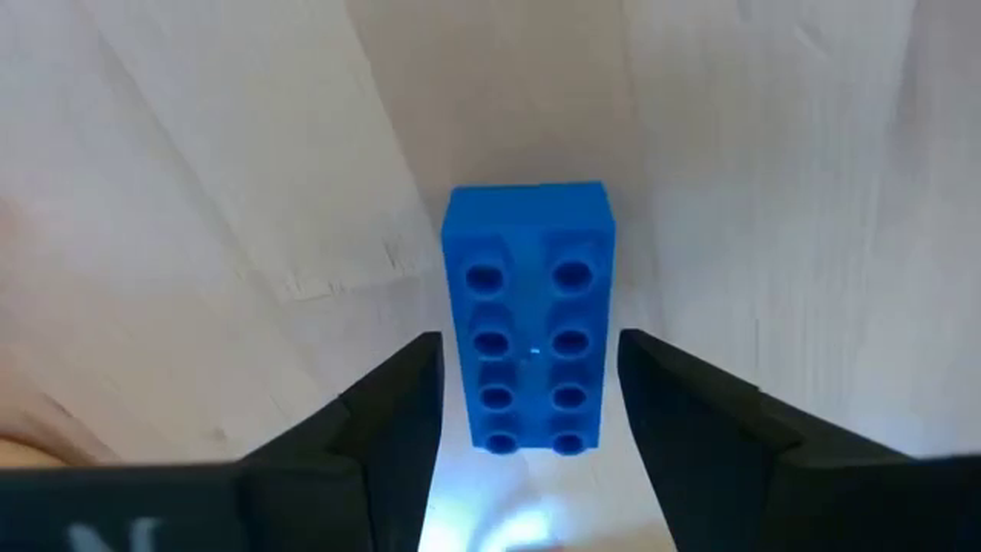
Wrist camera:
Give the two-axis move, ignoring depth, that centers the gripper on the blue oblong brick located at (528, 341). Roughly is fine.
Left 2 mm; up 7 mm
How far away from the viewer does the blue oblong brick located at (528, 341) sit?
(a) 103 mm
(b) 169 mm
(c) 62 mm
(a) 103 mm
